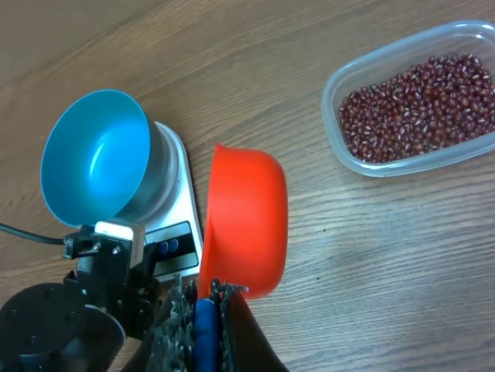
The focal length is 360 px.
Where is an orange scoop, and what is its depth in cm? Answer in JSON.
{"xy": [244, 253], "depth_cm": 11.3}
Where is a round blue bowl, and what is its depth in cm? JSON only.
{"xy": [104, 158], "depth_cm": 48.7}
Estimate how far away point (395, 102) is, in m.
0.343
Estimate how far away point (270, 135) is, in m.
0.437
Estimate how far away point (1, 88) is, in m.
0.715
